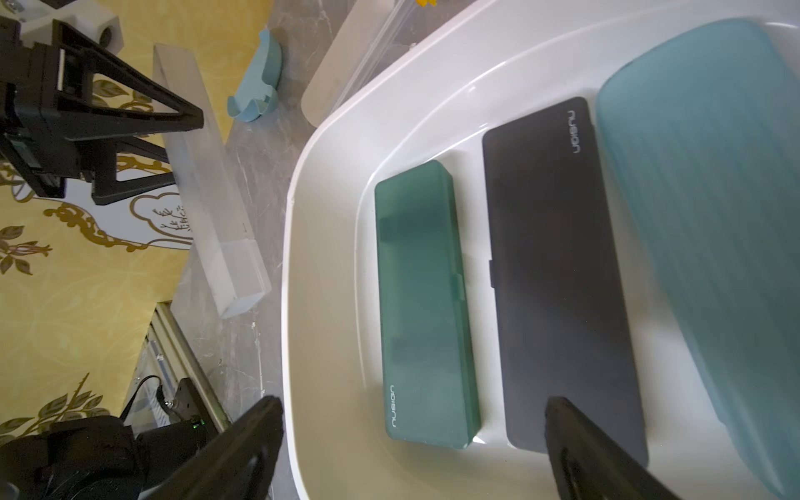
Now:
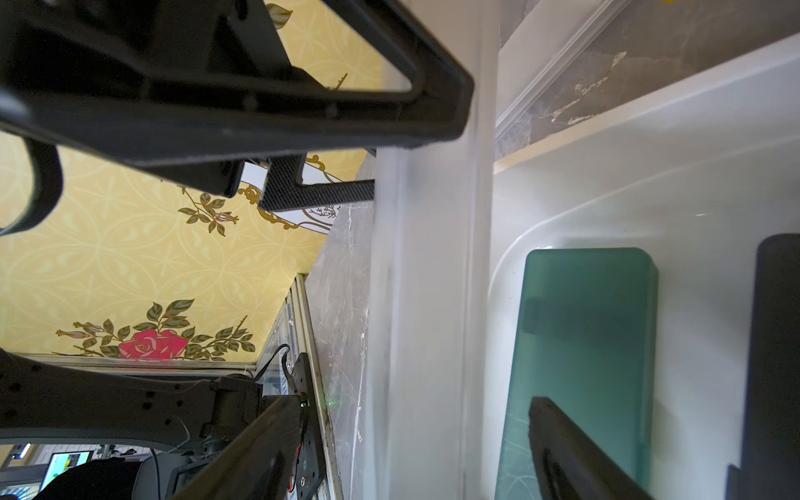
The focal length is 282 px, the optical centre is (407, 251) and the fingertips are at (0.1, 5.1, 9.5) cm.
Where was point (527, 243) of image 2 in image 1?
[377, 183]
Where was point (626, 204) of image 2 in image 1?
[427, 134]
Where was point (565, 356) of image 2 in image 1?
[407, 247]
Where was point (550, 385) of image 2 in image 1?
[402, 272]
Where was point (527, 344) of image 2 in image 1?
[385, 252]
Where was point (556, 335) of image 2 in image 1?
[400, 237]
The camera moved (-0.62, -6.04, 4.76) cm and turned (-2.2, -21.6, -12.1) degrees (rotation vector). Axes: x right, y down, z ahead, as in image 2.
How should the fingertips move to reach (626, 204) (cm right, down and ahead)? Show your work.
Match in image 1: (427, 134)
Lens distortion: small, but non-square pixels can throw off triangulation
Estimated depth ≈ 16.6 cm
Right of the camera ≈ 12.9 cm
Down from the camera ≈ -2.6 cm
Offset = (right, down, depth) - fingertips = (12.9, -2.6, 16.6) - (0.1, 5.1, 9.5) = (12.8, -7.7, 7.1) cm
Between the fingers? no
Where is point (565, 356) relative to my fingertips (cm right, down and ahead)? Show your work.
Match in image 1: (407, 247)
Lens distortion: small
Corrected for the turn = (407, 247) rotated by (2.2, 21.6, 12.1) degrees = (520, 247)
Disparity in y = 247 - 356 = -109 px
Pixels from centre = 247 - 251 = -4 px
Depth = (focal length × move down - pixels from centre × move ahead) / disparity = (282 × (-6.04) - (-4) × 4.76) / (-109) = (-1703.28 - (-19.04)) / (-109) = -1684.24 / (-109) = 15.5 cm
Right of the camera ≈ 8.7 cm
Down from the camera ≈ 5.4 cm
Offset = (right, down, depth) - fingertips = (8.7, 5.4, 15.5) - (0.1, 5.1, 9.5) = (8.6, 0.3, 6.0) cm
Between the fingers? no
